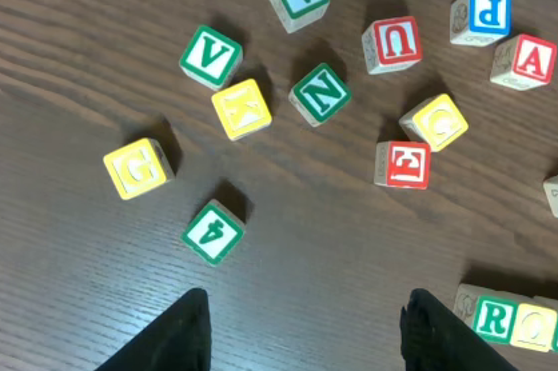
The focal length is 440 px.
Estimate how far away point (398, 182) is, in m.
0.287
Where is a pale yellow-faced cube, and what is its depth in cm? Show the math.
Pixel: (435, 124)
Endpoints: (413, 139), (457, 108)
Size in pixels = √((457 - 413)² + (139 - 108)²) = 54 px
True size ≈ 3.6 cm
Depth = focal length · true size / size in pixels = 440 · 3.6 / 54 = 29.3 cm
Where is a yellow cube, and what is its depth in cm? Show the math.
Pixel: (239, 102)
Endpoints: (232, 87), (251, 133)
Size in pixels = √((251 - 232)² + (133 - 87)²) = 50 px
True size ≈ 3.1 cm
Depth = focal length · true size / size in pixels = 440 · 3.1 / 50 = 27.3 cm
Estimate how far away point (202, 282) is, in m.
0.301
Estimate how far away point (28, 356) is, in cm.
28.8
